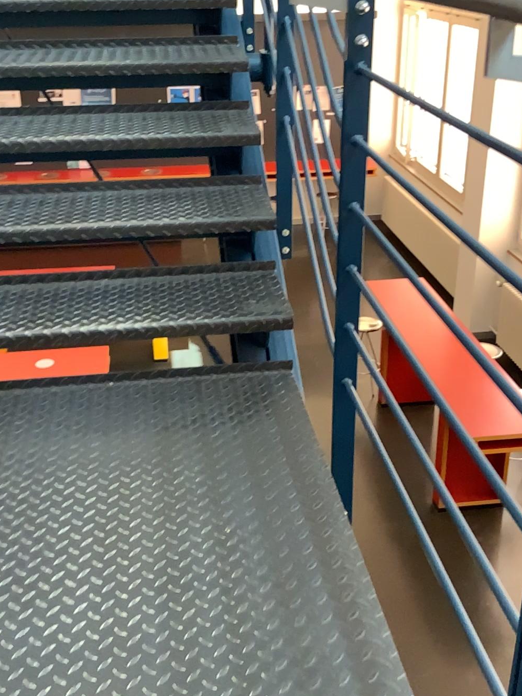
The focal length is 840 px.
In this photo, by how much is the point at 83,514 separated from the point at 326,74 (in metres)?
1.10

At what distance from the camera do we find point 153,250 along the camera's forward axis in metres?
2.38

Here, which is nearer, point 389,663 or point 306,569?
point 389,663

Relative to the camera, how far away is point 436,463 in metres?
1.30

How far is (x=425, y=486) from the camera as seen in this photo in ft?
4.45

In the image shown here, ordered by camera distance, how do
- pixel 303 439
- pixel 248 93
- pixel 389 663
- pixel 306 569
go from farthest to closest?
1. pixel 248 93
2. pixel 303 439
3. pixel 306 569
4. pixel 389 663

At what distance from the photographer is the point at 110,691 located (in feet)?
4.15

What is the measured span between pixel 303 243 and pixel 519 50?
1446 mm

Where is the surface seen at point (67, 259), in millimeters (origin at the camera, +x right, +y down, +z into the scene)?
(-543, -250, 2353)

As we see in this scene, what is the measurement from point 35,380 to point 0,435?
224mm

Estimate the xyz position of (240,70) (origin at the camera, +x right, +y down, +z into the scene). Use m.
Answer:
(-0.07, -0.89, 2.67)

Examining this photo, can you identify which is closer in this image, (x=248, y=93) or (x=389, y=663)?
(x=389, y=663)

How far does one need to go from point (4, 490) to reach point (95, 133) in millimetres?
1207

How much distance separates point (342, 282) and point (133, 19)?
67.5 inches

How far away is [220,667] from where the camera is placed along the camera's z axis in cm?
130

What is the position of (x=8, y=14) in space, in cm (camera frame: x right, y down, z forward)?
(-88, -116, 291)

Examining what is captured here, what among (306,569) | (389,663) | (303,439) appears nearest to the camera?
(389,663)

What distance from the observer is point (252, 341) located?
2196 millimetres

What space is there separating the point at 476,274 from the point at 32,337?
50.5 inches

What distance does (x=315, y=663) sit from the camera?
1310 millimetres

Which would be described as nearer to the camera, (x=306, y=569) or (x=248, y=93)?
(x=306, y=569)

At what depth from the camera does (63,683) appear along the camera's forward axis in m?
1.28

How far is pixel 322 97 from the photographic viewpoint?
76.3 inches
